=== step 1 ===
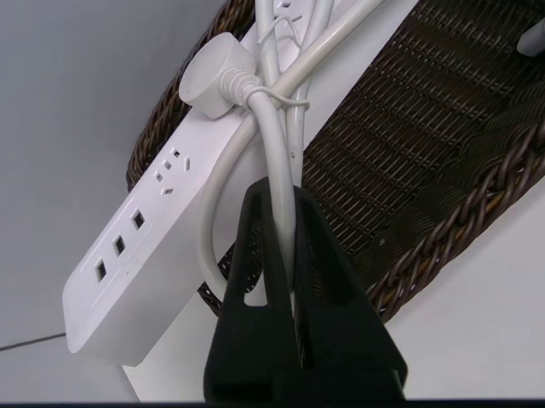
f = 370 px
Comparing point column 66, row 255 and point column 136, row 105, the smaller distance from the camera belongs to point column 136, row 105.
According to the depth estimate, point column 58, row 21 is 18.6 cm from the camera.
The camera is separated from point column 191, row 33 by 24.3 cm.
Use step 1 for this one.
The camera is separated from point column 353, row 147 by 29.3 cm.
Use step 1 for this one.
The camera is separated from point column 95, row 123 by 24.3 cm.
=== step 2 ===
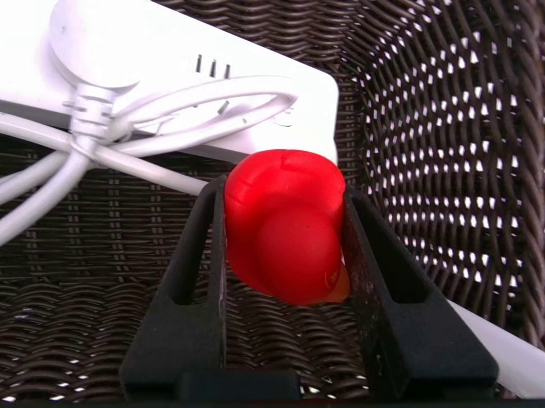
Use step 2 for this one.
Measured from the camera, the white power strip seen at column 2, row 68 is 10.7 cm away.
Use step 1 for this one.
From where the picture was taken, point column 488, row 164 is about 17.9 cm away.
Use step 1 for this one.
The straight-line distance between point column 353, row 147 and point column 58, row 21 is 21.3 cm.
